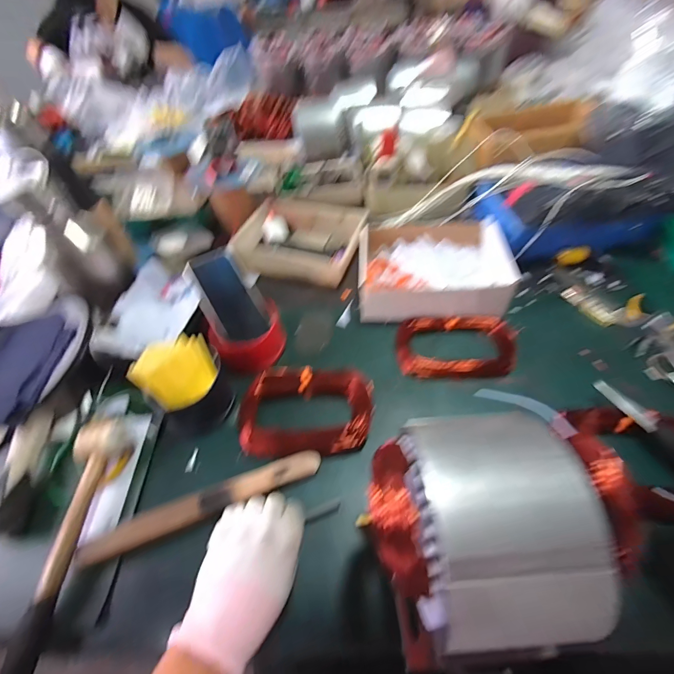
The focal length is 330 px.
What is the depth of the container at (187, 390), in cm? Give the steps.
Edges: (149, 345), (224, 420)
Actual size across the line of sight: about 14.7 cm
Apparent size = sqrt((224 - 149)^2 + (420 - 345)^2) = 106 px
Depth = focal length * actual size / apparent size = 330 * 14.7 / 106 = 45.8 cm
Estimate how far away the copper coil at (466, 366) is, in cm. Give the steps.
Edges: (395, 347), (516, 347)
Actual size across the line of sight: about 18.7 cm
Apparent size = 516 - 395 = 121 px
Depth = focal length * actual size / apparent size = 330 * 18.7 / 121 = 51.0 cm
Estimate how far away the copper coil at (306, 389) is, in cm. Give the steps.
Edges: (238, 413), (372, 413)
Actual size across the line of sight: about 18.4 cm
Apparent size = 372 - 238 = 134 px
Depth = focal length * actual size / apparent size = 330 * 18.4 / 134 = 45.3 cm
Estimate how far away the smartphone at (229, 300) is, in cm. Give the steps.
Edges: (199, 255), (256, 338)
Actual size across the line of sight: about 15.8 cm
Apparent size = sqrt((256 - 199)^2 + (338 - 255)^2) = 101 px
Depth = focal length * actual size / apparent size = 330 * 15.8 / 101 = 51.6 cm
